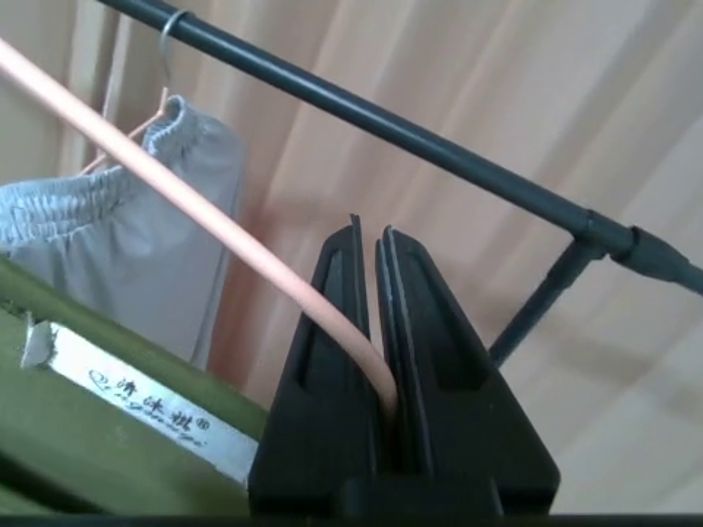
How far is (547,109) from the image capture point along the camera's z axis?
23.88 inches

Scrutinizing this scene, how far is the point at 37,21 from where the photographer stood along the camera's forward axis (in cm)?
63.1

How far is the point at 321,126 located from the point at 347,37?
4.79 inches

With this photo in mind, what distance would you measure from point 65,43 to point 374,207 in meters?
0.491

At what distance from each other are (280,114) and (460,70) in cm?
24.6

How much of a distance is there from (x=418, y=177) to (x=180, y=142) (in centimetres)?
36.2

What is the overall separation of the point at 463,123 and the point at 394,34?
14.3cm

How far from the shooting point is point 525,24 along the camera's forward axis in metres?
0.558

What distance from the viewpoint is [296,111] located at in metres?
0.659

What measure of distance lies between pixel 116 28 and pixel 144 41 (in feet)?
0.129

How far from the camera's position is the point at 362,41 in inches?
23.34

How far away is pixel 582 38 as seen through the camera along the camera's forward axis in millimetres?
558

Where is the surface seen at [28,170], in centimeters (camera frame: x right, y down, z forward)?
(-54.5, -15.7, 77.9)

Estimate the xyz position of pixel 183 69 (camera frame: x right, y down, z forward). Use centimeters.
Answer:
(-23.1, -26.7, 64.5)

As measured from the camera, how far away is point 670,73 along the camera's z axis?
0.567 metres

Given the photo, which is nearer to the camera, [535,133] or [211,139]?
[211,139]

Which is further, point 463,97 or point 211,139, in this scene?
point 463,97

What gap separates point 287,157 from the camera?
0.697m

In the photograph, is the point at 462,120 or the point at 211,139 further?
the point at 462,120

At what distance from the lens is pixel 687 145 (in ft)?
1.998

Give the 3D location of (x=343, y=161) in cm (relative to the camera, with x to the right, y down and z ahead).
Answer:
(-1.2, -14.6, 68.8)
